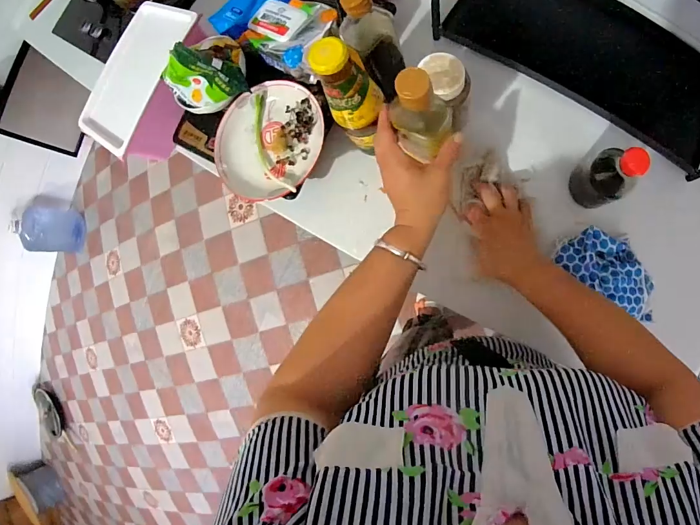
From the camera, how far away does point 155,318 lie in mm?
1792

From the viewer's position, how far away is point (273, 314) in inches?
62.31

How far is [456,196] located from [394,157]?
0.521 ft

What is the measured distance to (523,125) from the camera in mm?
539

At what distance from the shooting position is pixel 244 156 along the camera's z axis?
0.57 metres

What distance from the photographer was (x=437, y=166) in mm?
417

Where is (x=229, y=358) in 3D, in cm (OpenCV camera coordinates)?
(-54.2, 41.5, 165.1)

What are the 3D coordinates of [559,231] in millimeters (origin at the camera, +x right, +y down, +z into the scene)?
(318, -45, 544)

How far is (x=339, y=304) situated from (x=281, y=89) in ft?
1.13

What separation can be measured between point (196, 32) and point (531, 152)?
2.013 feet

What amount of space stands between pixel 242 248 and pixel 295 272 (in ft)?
0.81

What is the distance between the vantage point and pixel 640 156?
1.095ft

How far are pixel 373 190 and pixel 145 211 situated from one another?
158.7cm

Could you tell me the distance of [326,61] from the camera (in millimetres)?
342

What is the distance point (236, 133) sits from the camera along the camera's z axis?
22.56 inches

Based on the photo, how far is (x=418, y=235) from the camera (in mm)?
421

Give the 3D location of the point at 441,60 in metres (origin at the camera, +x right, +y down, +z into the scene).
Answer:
(0.102, -0.244, 0.426)

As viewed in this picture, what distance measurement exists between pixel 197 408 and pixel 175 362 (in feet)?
0.78
